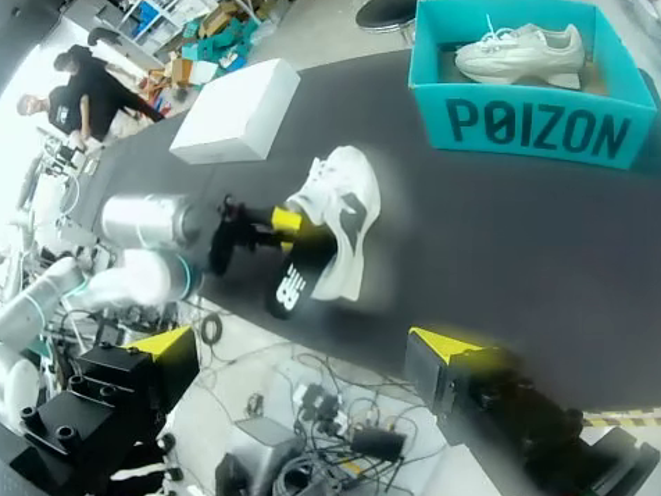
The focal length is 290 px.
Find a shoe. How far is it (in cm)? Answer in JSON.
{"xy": [338, 196], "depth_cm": 46.6}
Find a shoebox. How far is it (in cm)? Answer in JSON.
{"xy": [233, 120], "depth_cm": 69.7}
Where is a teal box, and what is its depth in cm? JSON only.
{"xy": [529, 120], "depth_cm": 31.2}
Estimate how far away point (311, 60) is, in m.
2.148
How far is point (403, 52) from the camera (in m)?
0.613
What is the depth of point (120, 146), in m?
1.702
